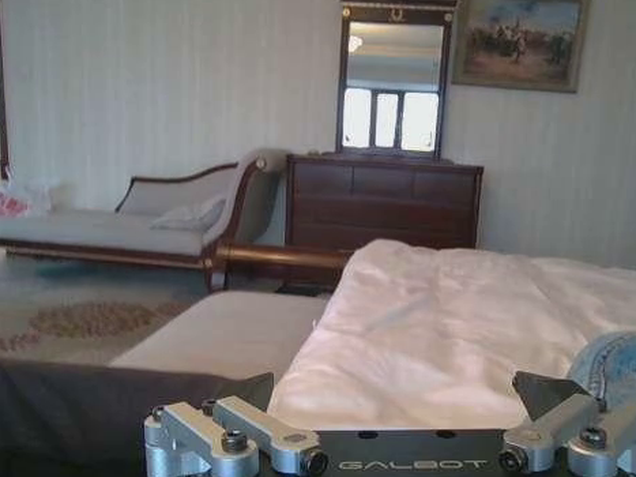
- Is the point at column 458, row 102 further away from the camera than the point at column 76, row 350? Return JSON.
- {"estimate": true}
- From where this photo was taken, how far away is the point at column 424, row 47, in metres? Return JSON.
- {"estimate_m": 3.50}
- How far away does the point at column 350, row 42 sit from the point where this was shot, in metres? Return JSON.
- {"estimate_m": 3.56}
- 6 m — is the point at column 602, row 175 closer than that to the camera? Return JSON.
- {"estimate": true}
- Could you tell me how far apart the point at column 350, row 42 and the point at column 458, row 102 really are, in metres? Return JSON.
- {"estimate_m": 0.81}
